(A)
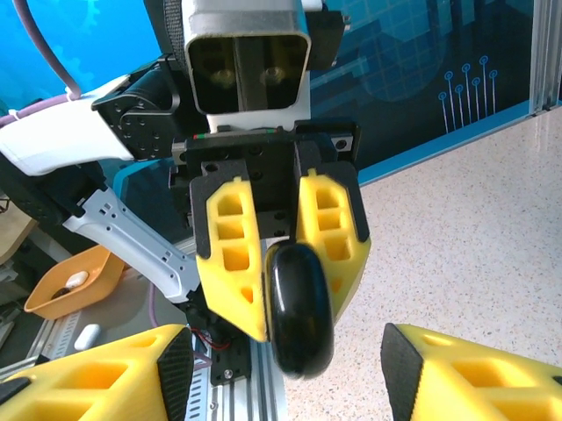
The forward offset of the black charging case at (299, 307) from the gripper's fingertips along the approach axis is 0.016 metres.
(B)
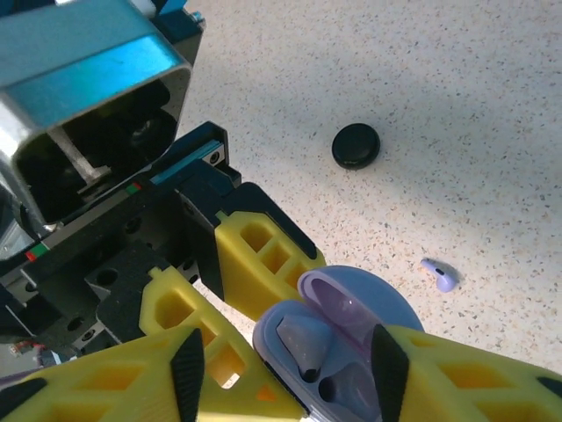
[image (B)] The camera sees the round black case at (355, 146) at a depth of 0.342 metres.
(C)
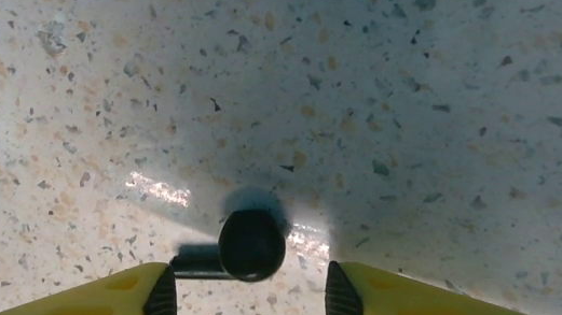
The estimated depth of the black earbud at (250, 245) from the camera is 0.096 metres.
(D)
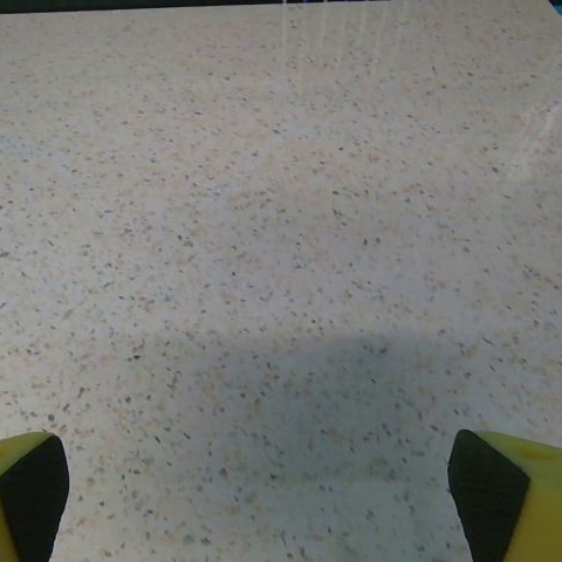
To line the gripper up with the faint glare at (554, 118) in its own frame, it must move 0.038 metres up.
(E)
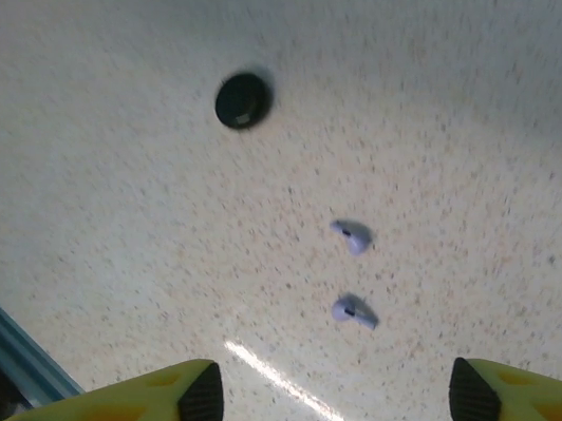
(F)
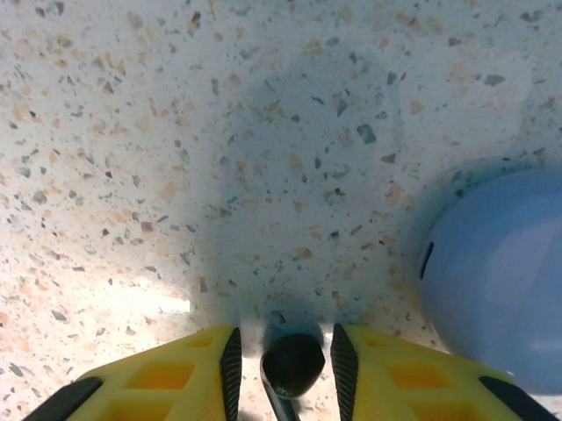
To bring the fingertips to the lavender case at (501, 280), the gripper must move 0.040 metres to the right, 0.032 metres up and 0.015 metres back.
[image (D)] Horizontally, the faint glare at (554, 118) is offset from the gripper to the right.
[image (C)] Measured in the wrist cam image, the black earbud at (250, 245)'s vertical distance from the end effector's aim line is 0.006 metres up.
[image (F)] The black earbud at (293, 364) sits 0.087 metres from the camera.
